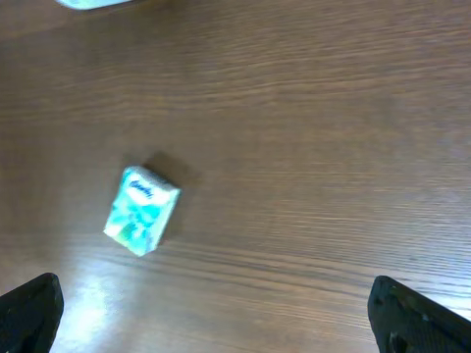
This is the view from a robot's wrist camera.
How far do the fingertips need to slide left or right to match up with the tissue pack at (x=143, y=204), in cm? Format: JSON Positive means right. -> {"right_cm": -6.8}
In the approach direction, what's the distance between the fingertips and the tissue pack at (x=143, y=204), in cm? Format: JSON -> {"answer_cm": 19.1}
